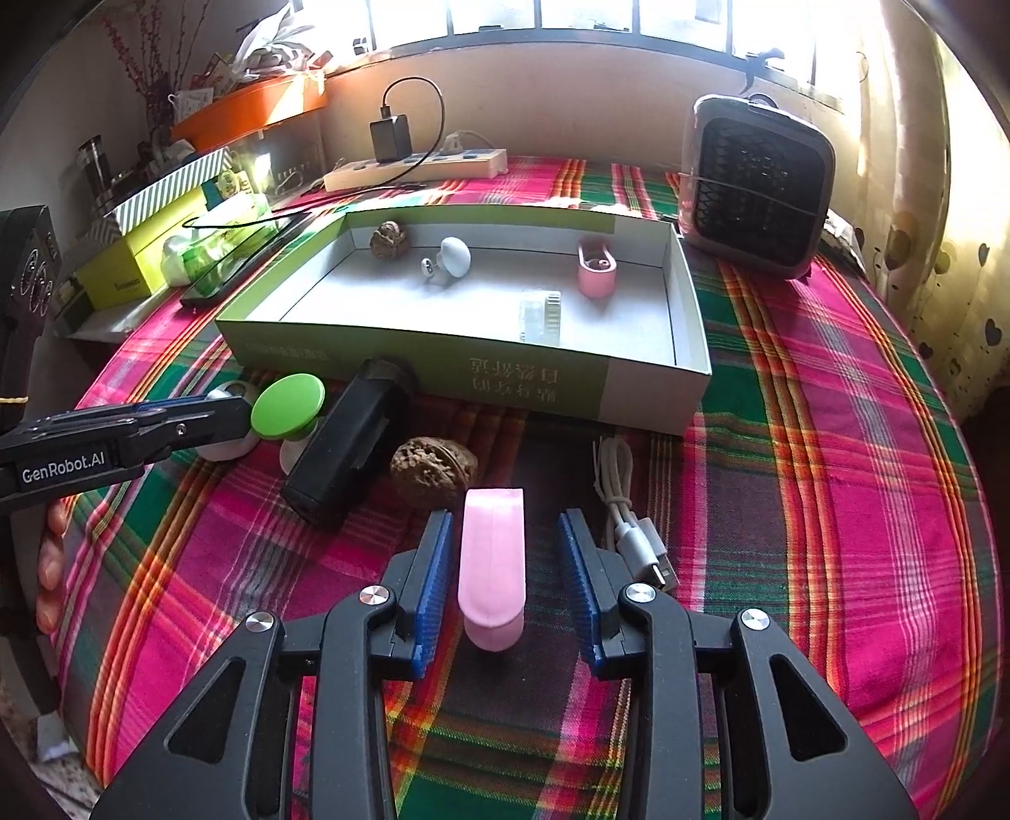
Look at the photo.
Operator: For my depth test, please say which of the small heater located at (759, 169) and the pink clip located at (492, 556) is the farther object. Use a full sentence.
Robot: Measured from the camera, the farther of the small heater located at (759, 169) and the pink clip located at (492, 556) is the small heater.
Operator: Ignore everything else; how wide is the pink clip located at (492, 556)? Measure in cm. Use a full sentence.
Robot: The pink clip located at (492, 556) is approximately 1.7 centimetres in width.
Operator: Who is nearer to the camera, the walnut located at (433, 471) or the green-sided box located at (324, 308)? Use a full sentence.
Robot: Comparing the walnut located at (433, 471) with the green-sided box located at (324, 308), the nearer to the camera is the walnut.
